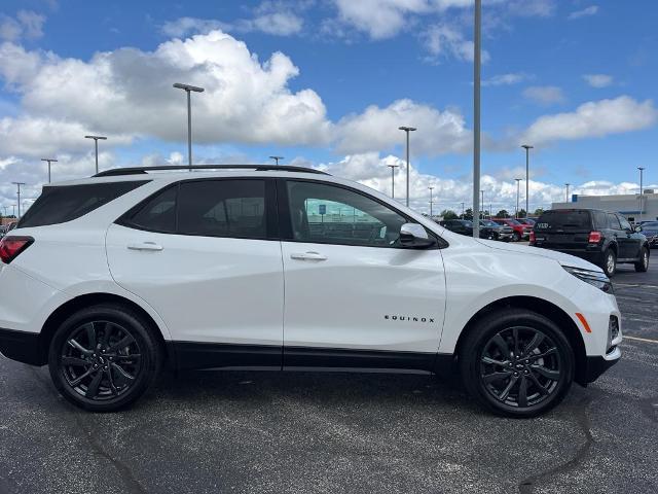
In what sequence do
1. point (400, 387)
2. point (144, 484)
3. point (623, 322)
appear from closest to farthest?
1. point (144, 484)
2. point (400, 387)
3. point (623, 322)

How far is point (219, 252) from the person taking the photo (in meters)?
3.80

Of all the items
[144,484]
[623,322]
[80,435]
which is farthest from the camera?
[623,322]

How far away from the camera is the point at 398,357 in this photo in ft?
12.4

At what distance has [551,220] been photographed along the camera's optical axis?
13156mm

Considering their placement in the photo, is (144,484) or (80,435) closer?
(144,484)

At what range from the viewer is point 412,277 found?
147 inches

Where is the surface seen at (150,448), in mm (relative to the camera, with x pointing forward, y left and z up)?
(3350, 1109, -1249)

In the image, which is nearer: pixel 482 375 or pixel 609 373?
pixel 482 375

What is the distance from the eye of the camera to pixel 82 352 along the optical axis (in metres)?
3.85

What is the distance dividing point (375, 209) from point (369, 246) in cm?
30

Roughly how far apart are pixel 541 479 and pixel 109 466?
8.01ft

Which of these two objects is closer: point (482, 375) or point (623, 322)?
point (482, 375)

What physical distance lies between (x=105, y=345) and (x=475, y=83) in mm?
12173

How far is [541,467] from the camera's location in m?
3.10

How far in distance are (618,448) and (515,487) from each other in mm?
929

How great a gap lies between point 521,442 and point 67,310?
3.28m

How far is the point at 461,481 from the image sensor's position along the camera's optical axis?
295 cm

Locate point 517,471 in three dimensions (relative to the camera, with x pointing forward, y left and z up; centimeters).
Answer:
(305, -107, -127)

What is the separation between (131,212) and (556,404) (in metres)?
3.38

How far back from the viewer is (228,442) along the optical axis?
11.3 ft

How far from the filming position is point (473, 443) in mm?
3430

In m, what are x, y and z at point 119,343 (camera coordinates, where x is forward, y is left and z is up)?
(3.83, 1.49, -0.68)
